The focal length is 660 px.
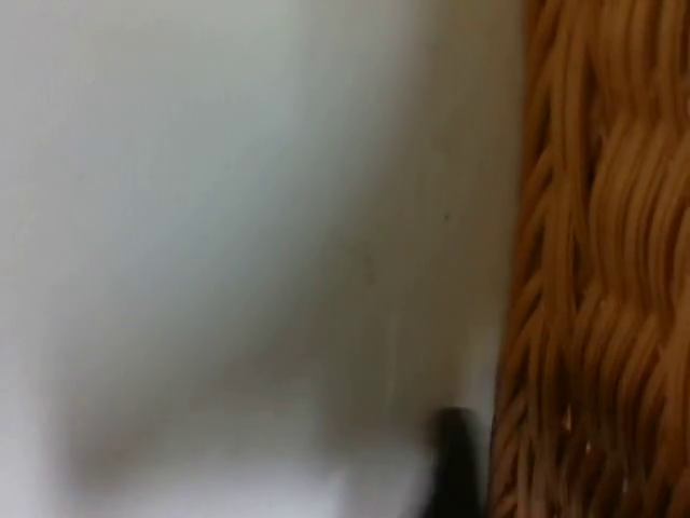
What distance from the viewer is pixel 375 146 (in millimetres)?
101

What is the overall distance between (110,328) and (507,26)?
77 millimetres

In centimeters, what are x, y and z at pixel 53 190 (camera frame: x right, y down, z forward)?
(-3.5, -1.0, 8.0)

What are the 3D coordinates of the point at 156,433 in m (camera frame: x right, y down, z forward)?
(-0.029, 0.024, 0.099)

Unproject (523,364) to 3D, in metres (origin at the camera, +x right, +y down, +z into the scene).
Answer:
(0.032, 0.017, 0.123)

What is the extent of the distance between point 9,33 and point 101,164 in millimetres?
17

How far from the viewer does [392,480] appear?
0.414ft

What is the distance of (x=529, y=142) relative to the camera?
0.370 feet

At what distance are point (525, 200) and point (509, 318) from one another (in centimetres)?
2.5

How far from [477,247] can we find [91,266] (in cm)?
6.6

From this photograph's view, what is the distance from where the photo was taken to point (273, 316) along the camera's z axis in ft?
0.33

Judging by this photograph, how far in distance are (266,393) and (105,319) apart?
0.03 meters

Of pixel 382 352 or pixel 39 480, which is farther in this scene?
pixel 382 352

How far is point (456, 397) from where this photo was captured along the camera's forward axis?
0.421 ft

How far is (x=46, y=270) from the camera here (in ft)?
0.27

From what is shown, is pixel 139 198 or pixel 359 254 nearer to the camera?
pixel 139 198

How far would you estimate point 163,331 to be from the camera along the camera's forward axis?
0.303 ft

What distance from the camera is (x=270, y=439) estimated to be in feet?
0.35

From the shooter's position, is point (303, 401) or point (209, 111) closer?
point (209, 111)

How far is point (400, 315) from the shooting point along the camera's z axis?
0.12m

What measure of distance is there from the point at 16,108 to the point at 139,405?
0.144 feet
